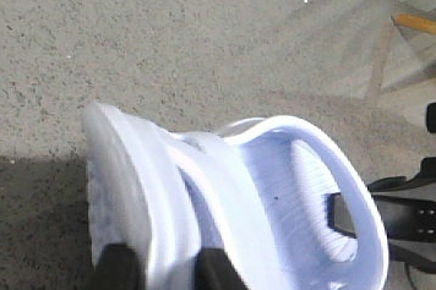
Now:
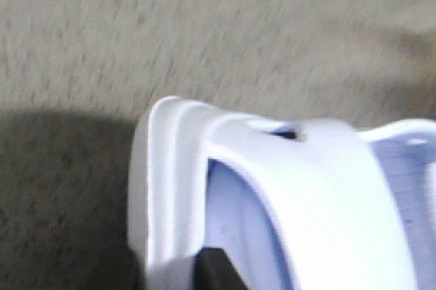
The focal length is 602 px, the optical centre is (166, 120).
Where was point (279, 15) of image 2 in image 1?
[185, 93]
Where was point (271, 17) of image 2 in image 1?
[176, 96]
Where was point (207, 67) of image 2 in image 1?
hidden
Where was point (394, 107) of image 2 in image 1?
hidden
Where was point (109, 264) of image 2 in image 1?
on the gripper
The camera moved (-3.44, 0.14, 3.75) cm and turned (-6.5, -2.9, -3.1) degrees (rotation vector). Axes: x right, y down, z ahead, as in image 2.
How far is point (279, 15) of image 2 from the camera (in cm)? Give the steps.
Match in image 1: (185, 93)
Lens distortion: small
Without the rotation = (185, 93) rotated by (6.5, 2.9, 3.1) degrees = (219, 26)
Parallax in x = 219 - 279 = -60 px
Pixels from centre = 219 - 166 = 53 px
Depth = (focal length * move right - pixels from centre * move ahead) / parallax = (602 * (-3.44) - 53 * 3.75) / (-60) = (-2070.88 - 198.75) / (-60) = -2269.63 / (-60) = 37.8 cm
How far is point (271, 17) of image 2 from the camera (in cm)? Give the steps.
Match in image 1: (176, 96)
Lens distortion: small
Without the rotation = (176, 96) rotated by (6.5, 2.9, 3.1) degrees = (210, 28)
Parallax in x = 210 - 271 = -61 px
Pixels from centre = 210 - 166 = 44 px
Depth = (focal length * move right - pixels from centre * move ahead) / parallax = (602 * (-3.44) - 44 * 3.75) / (-61) = (-2070.88 - 165) / (-61) = -2235.88 / (-61) = 36.7 cm
